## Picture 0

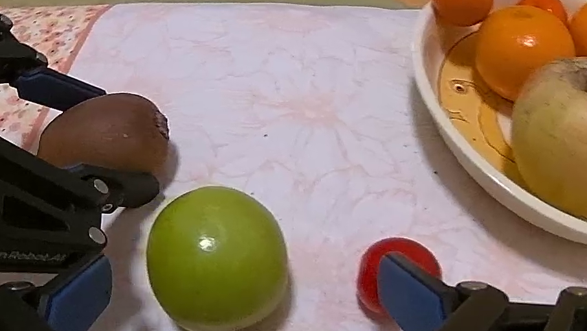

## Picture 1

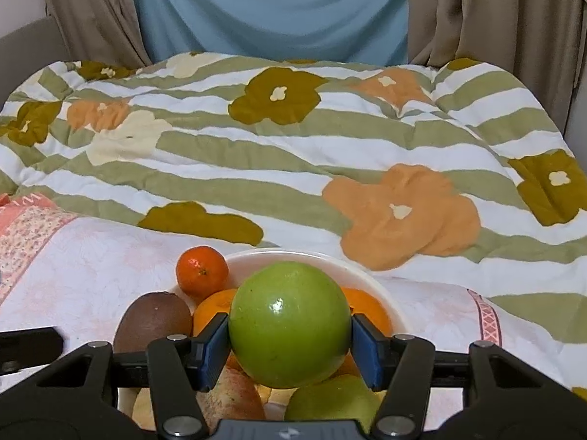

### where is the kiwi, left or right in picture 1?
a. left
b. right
a.

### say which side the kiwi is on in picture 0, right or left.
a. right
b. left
b.

